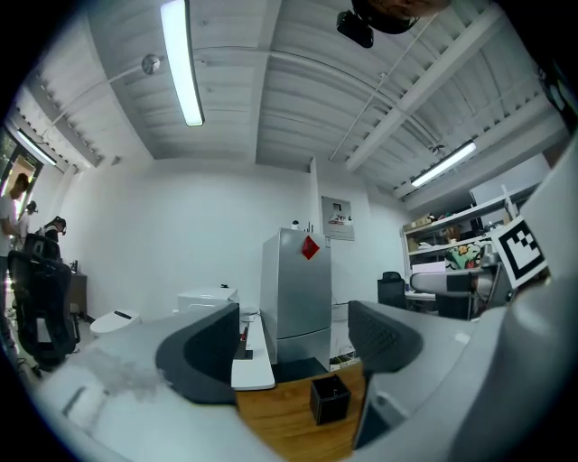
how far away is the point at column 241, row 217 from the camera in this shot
5.2 ft
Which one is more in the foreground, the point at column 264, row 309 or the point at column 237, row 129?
The point at column 264, row 309
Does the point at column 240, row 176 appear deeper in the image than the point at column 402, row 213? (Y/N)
N
